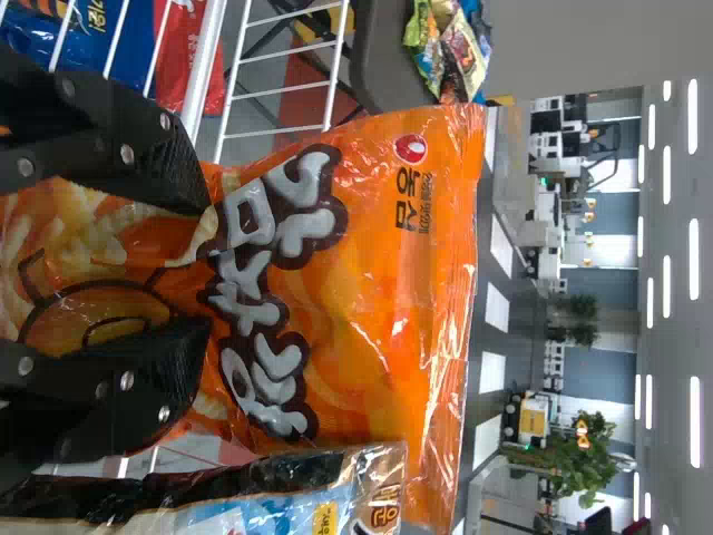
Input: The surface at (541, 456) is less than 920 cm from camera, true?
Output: Yes.
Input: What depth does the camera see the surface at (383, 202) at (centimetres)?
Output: It's 13.9 cm away.
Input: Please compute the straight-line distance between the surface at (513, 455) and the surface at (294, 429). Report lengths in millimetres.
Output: Close to 6426 mm.
